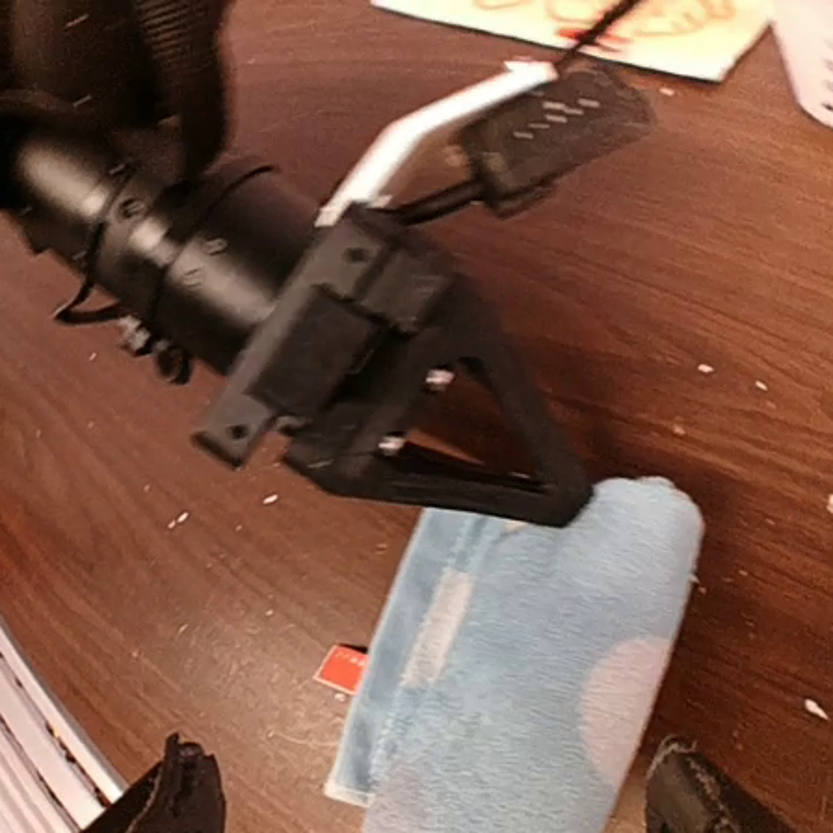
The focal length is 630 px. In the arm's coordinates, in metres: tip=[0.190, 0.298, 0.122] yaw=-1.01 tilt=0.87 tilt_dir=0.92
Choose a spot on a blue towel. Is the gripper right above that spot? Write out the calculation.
Blue towel: pixel (499, 714)
Going straight down, the gripper lands at: (530, 742)
Offset right in the picture: about -0.009 m
Offset up in the picture: about 0.007 m
Picture right, in the arm's axes = (cos(yaw), sin(yaw)) = (cos(-1.01), sin(-1.01)) = (0.532, -0.847)
Picture up, in the arm's axes = (-sin(yaw), cos(yaw)) = (0.847, 0.532)
Move = offset right * picture right + offset up * picture up = -0.009 * (0.532, -0.847) + 0.007 * (0.847, 0.532) = (0.001, 0.011) m
New position = tip + move = (0.190, 0.298) + (0.001, 0.011) = (0.191, 0.309) m
Length of the move = sqrt(0.001^2 + 0.011^2) = 0.011 m
Lined up (within 0.02 m)? 0.011 < 0.02, so yes
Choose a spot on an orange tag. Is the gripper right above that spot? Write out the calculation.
Orange tag: pixel (343, 670)
Going straight down, the gripper lands at: (530, 742)
Offset right in the picture: about -0.082 m
Offset up in the picture: about 0.022 m
Picture right, in the arm's axes = (cos(yaw), sin(yaw)) = (cos(-1.01), sin(-1.01)) = (0.532, -0.847)
Picture up, in the arm's axes = (-sin(yaw), cos(yaw)) = (0.847, 0.532)
Move = offset right * picture right + offset up * picture up = -0.082 * (0.532, -0.847) + 0.022 * (0.847, 0.532) = (-0.025, 0.081) m
New position = tip + move = (0.190, 0.298) + (-0.025, 0.081) = (0.165, 0.379) m
Length of the move = sqrt((-0.025)^2 + 0.081^2) = 0.085 m
Lined up (within 0.02 m)? 0.085 >= 0.02, so no
